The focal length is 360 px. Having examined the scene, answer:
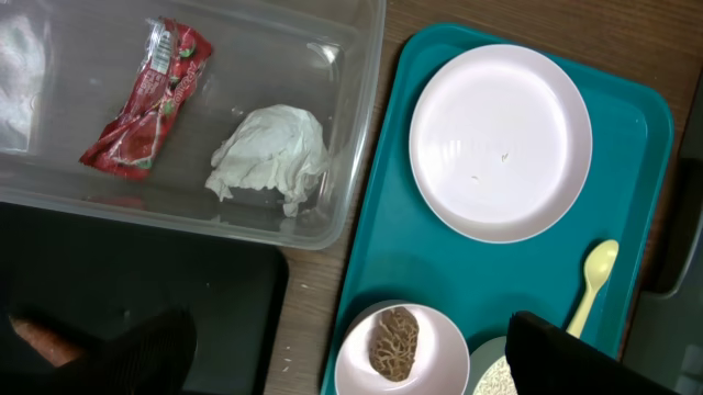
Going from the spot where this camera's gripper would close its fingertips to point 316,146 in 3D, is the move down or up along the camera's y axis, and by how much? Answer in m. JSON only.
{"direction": "up", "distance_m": 0.077}

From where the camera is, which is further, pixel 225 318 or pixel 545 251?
pixel 545 251

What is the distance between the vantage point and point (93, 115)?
11.84 inches

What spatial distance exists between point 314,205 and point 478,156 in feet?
0.556

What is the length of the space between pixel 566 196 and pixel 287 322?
11.97 inches

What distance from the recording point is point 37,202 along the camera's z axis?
210mm

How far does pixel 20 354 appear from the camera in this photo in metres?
0.304

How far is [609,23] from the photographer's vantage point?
37.4cm

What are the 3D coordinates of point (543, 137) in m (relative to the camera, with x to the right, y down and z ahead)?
(0.193, -0.062, 0.361)

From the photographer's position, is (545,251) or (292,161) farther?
(545,251)

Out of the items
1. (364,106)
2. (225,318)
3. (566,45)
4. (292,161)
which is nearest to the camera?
(364,106)

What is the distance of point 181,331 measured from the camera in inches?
3.47

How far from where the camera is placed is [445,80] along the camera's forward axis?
0.335 meters

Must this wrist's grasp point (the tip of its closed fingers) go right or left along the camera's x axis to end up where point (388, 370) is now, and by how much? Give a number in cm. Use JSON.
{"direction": "right", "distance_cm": 3.3}

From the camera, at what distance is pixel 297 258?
33.7 centimetres

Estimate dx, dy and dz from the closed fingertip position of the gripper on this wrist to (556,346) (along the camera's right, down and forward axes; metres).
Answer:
(0.043, -0.003, -0.021)

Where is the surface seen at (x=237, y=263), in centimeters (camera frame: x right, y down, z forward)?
(-10.6, 6.0, 32.7)

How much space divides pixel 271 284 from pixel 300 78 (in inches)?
7.55

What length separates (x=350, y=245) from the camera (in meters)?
0.344

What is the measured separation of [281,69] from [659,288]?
45.7 centimetres

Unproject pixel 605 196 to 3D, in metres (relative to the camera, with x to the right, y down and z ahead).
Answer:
(0.271, -0.002, 0.379)

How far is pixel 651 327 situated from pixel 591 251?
102 millimetres

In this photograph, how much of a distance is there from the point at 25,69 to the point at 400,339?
39.3cm

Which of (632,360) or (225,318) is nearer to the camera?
(225,318)

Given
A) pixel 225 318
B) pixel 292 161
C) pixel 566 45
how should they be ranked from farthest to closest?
1. pixel 566 45
2. pixel 225 318
3. pixel 292 161

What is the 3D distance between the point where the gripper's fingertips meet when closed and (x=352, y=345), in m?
0.251

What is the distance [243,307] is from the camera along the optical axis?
0.329 meters
